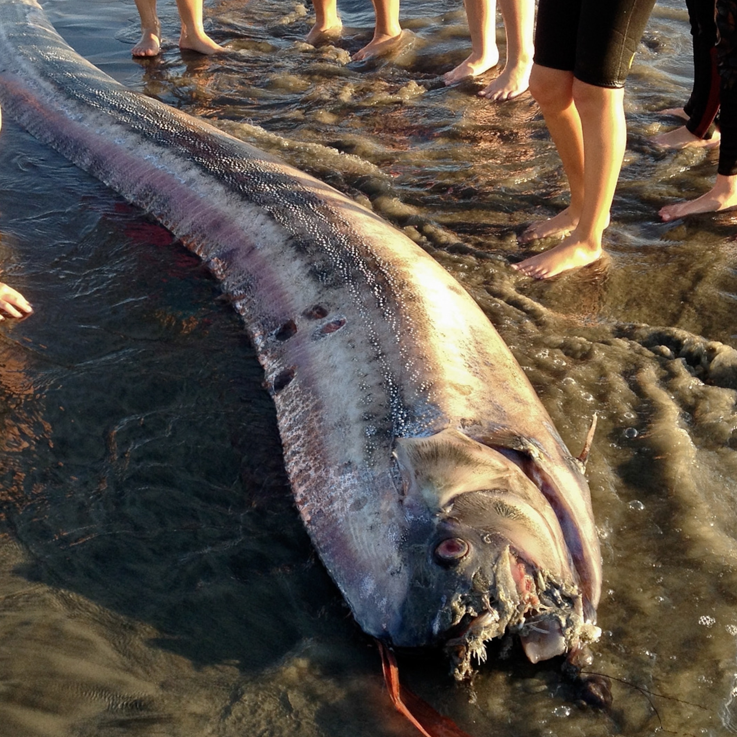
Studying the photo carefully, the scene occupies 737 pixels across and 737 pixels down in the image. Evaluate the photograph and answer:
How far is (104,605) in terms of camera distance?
2.79 meters

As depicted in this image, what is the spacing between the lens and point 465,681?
256 centimetres

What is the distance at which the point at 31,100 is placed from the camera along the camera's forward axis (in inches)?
234

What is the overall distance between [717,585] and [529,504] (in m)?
0.64

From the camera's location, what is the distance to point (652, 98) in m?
6.06

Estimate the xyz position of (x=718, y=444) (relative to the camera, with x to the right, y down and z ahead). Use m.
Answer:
(1.19, 0.26, 3.39)

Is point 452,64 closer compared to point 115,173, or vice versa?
point 115,173

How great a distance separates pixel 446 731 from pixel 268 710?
450 mm

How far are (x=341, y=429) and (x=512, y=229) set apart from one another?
2135mm

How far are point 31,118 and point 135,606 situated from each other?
13.2ft

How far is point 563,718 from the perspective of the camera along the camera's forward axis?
8.11 feet

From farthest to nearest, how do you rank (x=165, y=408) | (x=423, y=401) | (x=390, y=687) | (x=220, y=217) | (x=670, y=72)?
1. (x=670, y=72)
2. (x=220, y=217)
3. (x=165, y=408)
4. (x=423, y=401)
5. (x=390, y=687)

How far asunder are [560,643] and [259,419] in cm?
144

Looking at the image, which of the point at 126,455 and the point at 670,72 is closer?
the point at 126,455

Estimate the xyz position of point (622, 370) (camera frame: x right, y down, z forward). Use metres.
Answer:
(0.97, 0.01, 3.77)

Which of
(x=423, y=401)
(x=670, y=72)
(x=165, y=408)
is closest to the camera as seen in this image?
(x=423, y=401)

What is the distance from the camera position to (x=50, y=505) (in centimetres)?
313

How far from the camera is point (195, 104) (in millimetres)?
6390

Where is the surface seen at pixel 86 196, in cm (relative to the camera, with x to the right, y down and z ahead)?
(-150, -92, 514)

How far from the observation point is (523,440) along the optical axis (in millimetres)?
2835

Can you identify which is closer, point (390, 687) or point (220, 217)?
point (390, 687)

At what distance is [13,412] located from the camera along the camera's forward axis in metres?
3.57

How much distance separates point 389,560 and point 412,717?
39cm
